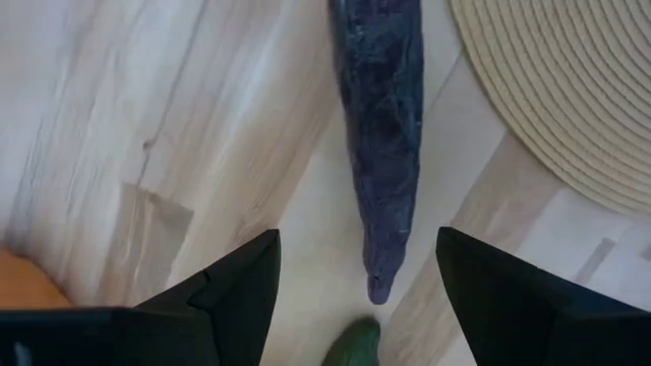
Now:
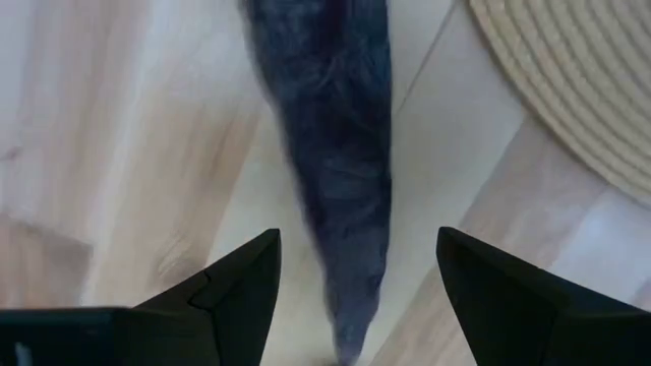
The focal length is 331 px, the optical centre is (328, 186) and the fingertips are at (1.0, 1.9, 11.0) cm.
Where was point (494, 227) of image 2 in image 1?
[484, 213]
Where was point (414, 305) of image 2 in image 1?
[427, 264]
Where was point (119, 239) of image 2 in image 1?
[214, 207]
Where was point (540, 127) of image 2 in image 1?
[516, 140]
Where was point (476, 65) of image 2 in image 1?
[474, 96]
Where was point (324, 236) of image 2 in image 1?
[367, 206]
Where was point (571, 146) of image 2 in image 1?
[537, 154]
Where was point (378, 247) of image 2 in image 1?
[406, 214]
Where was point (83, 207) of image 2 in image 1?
[192, 183]
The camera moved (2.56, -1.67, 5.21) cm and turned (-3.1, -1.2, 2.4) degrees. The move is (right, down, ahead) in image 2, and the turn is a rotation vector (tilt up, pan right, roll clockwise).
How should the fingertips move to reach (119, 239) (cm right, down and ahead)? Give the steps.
In image 1: (214, 207)
Lens distortion: small
With the camera's turn undone = (214, 207) rotated by (3.1, 1.2, -2.4) degrees = (223, 194)
Shift in x = 223 − 119 = 104 px
Pixels from centre = 223 − 328 = -105 px
Depth = (focal length × move right − pixels from centre × move ahead) / shift = (331 × 2.56 − (-105) × 5.21) / 104 = (847.36 − (-547.05)) / 104 = 1394.41 / 104 = 13.4 cm
Right of the camera = (x − centre x) × depth / focal length = (119 − 328) × 13.4 / 331 = -8.5 cm
Down from the camera = (y − centre y) × depth / focal length = (239 − 186) × 13.4 / 331 = 2.1 cm
From the fingertips = (right, down, depth) − fingertips = (-8.5, 2.1, 13.4) − (1.0, 1.9, 11.0) = (-9.5, 0.2, 2.4) cm
Is that point where the fingertips would close? no
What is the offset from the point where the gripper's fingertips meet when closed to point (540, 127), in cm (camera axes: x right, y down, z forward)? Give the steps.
In image 1: (516, 140)
Lens distortion: small
With the camera's turn undone = (516, 140) rotated by (3.1, 1.2, -2.4) degrees = (525, 113)
Shift in x = 525 − 540 = -15 px
Pixels from centre = 525 − 328 = 197 px
Depth = (focal length × move right − pixels from centre × move ahead) / shift = (331 × 2.56 − 197 × 5.21) / (-15) = (847.36 − 1026.37) / (-15) = -179.01 / (-15) = 11.9 cm
Right of the camera = (x − centre x) × depth / focal length = (540 − 328) × 11.9 / 331 = 7.6 cm
Down from the camera = (y − centre y) × depth / focal length = (127 − 186) × 11.9 / 331 = -2.1 cm
From the fingertips = (right, down, depth) − fingertips = (7.6, -2.1, 11.9) − (1.0, 1.9, 11.0) = (6.6, -4.0, 0.9) cm
Is that point where the fingertips would close? no
